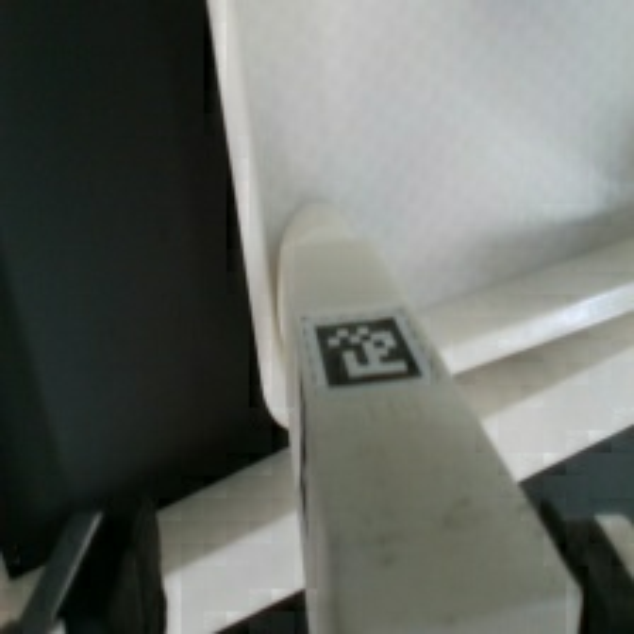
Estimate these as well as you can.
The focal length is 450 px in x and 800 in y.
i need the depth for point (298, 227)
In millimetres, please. I'd say 175 millimetres.
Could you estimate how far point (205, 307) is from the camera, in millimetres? I'd estimate 186 millimetres.
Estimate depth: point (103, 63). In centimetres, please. Maybe 17 centimetres.
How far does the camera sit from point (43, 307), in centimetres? 18 centimetres, roughly.
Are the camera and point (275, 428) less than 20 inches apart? yes
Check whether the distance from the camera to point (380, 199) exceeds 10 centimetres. yes
